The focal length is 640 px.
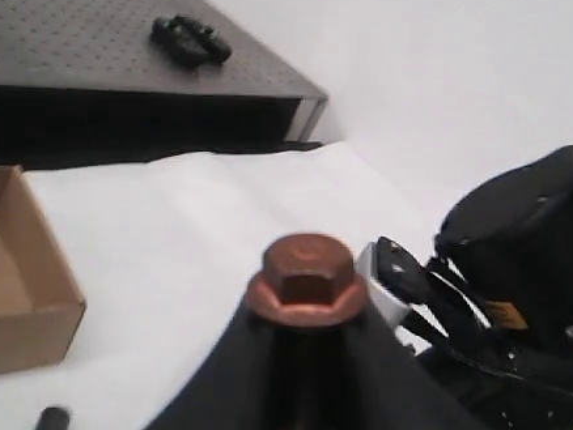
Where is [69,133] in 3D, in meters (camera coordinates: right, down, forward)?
(-0.221, -0.083, 0.660)

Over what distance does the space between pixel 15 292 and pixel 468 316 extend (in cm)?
31.6

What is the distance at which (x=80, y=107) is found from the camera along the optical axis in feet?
2.130

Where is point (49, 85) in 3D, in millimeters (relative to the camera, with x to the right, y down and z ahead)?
(-224, -123, 609)

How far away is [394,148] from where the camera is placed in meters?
0.919

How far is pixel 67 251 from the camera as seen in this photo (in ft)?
1.710

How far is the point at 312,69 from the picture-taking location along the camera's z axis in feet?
3.275

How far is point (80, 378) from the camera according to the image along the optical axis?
0.429 m

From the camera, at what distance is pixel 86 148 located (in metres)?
0.686

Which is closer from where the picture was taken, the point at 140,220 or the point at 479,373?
the point at 479,373

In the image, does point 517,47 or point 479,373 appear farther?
point 517,47

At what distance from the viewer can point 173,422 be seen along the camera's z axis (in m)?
0.077

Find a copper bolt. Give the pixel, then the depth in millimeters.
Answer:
(304, 284), 97 millimeters

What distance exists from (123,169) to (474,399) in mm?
463

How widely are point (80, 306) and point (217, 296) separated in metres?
0.168

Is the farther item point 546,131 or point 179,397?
point 546,131

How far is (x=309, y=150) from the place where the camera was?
93.1cm

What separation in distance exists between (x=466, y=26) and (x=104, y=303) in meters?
0.578
